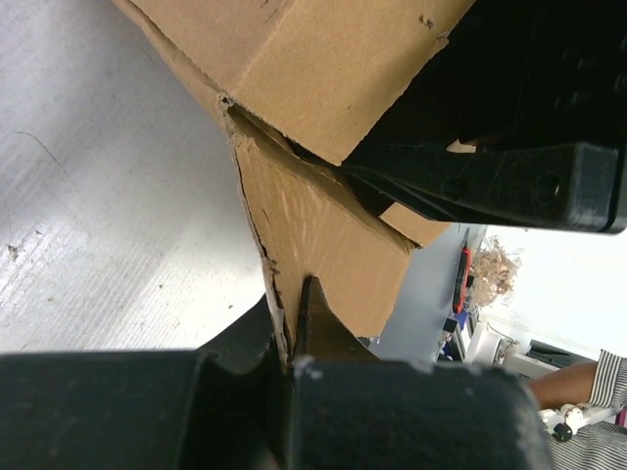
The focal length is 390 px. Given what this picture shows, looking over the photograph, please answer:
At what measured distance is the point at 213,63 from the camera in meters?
0.098

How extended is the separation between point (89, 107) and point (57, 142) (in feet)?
0.071

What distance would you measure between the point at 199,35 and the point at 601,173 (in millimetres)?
112

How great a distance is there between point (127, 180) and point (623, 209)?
0.662 ft

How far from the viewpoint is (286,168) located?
119 mm

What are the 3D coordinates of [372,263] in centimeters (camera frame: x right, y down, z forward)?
(2.9, 1.2, 18.5)

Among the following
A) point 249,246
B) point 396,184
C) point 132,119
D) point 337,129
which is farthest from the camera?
point 249,246

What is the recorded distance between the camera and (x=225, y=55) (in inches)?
3.78

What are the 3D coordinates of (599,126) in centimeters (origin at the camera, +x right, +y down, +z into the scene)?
(7.9, -3.1, 10.5)

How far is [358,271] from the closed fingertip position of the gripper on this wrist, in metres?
0.036

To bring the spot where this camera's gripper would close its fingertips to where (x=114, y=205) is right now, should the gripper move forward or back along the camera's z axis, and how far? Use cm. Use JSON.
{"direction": "forward", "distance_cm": 4.4}

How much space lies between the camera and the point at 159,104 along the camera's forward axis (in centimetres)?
20.0

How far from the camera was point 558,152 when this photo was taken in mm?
103

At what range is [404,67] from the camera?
0.383 ft

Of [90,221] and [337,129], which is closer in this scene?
[337,129]

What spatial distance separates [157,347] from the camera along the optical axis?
9.28 inches

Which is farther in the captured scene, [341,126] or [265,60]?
[341,126]

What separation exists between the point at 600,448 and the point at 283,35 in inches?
42.00

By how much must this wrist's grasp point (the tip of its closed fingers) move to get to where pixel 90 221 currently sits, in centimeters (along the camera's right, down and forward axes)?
(-10.2, -2.6, 3.6)

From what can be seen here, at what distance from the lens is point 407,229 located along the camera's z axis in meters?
0.202

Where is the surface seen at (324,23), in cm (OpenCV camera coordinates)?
(0.3, -5.5, 9.7)

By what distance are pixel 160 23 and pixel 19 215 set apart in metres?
0.107

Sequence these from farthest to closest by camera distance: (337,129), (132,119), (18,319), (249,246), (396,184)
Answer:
1. (249,246)
2. (132,119)
3. (18,319)
4. (396,184)
5. (337,129)

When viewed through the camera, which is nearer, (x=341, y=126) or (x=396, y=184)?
(x=341, y=126)

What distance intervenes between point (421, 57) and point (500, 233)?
974 mm

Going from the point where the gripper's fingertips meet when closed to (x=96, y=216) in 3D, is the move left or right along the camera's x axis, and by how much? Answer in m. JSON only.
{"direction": "left", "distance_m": 0.100}

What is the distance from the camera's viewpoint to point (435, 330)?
0.819 m
